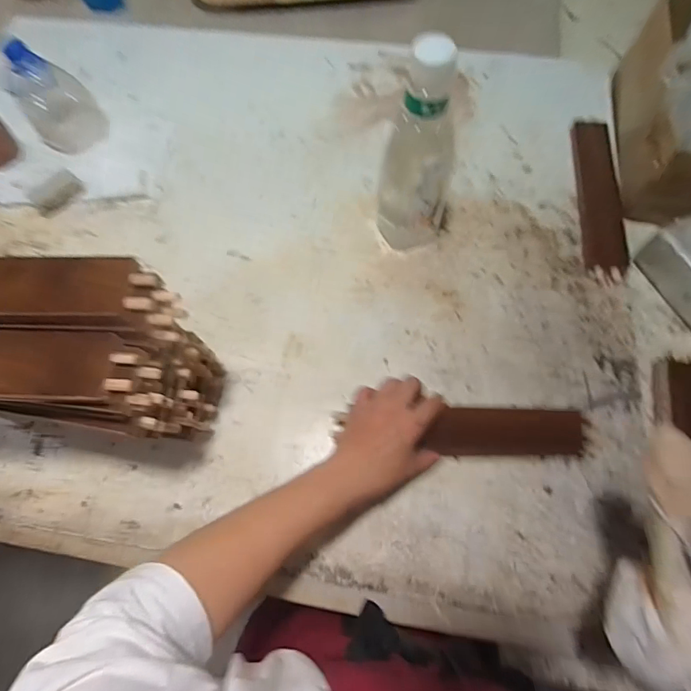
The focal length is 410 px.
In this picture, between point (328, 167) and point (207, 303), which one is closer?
point (207, 303)

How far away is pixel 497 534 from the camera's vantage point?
42.7 centimetres

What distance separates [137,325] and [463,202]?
0.466 metres

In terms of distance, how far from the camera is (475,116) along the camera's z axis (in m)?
0.663

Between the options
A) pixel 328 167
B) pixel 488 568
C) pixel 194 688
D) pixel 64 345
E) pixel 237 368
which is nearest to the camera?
pixel 194 688

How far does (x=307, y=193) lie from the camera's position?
0.612m

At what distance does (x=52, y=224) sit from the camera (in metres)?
0.594

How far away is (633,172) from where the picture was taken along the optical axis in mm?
551

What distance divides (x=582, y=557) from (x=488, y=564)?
9.7 cm

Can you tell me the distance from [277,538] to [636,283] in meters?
0.553

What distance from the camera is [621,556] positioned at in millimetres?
412

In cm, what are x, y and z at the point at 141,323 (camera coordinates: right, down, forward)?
(-15.5, -1.7, 31.1)

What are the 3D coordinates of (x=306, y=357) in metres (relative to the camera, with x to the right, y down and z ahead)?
(-0.048, 0.015, 0.507)

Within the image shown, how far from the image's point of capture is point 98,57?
2.333ft

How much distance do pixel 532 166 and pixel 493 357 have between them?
1.065 ft

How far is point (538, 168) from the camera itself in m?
0.613

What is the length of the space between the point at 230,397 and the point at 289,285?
6.59 inches

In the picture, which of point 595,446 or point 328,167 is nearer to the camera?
point 595,446

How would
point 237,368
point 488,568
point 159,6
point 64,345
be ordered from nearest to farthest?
point 64,345
point 488,568
point 237,368
point 159,6

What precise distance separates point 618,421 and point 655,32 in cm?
56.7

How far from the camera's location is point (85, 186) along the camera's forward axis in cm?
59.9

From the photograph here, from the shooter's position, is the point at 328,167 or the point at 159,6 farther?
the point at 159,6

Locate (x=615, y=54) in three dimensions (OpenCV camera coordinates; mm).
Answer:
(456, -491, 691)
